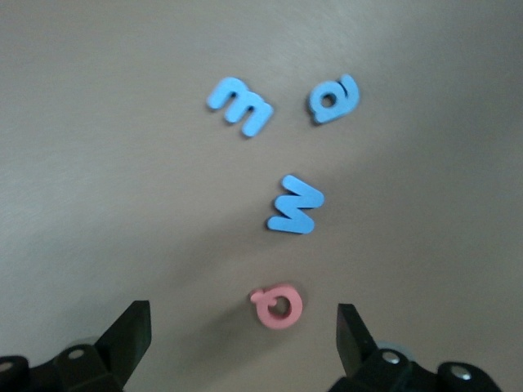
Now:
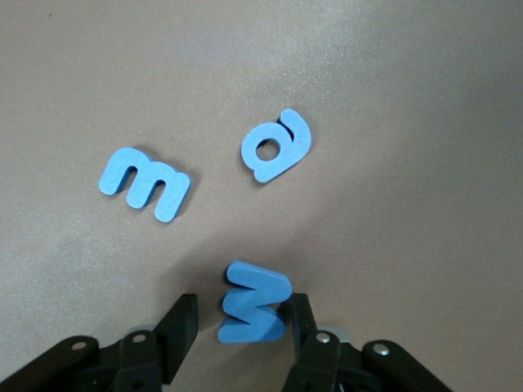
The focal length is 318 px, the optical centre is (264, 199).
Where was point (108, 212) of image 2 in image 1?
[206, 122]
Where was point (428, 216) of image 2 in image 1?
[421, 170]
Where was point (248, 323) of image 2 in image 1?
[290, 218]
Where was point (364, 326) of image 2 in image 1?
[363, 237]
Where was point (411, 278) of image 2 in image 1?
[401, 210]
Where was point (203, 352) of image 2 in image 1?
[252, 236]
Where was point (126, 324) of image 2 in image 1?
[202, 206]
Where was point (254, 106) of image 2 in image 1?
[323, 68]
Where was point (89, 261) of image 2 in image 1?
[185, 155]
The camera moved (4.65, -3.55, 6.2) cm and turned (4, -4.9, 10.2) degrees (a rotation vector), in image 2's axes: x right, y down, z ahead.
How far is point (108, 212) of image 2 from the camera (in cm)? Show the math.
Match in image 1: (206, 122)
Lens distortion: small
Corrected for the turn = (206, 122) rotated by (-4, 4.9, -10.2) degrees = (224, 155)
Disparity in x = 224 - 108 = 116 px
Pixels from centre = 224 - 264 = -40 px
Depth = (focal length · move right - pixels from centre · move ahead) / disparity = (318 · 4.65 - (-40) · 6.2) / 116 = (1478.7 - (-248)) / 116 = 1726.7 / 116 = 14.9 cm
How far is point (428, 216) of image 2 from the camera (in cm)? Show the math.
Match in image 1: (421, 170)
Lens distortion: small
Corrected for the turn = (421, 170) rotated by (-4, 4.9, -10.2) degrees = (449, 160)
Disparity in y = 160 - 216 = -56 px
Pixels from centre = 160 - 199 = -39 px
Depth = (focal length · move down - pixels from centre · move ahead) / disparity = (318 · (-3.55) - (-39) · 6.2) / (-56) = (-1128.9 - (-241.8)) / (-56) = -887.1 / (-56) = 15.8 cm
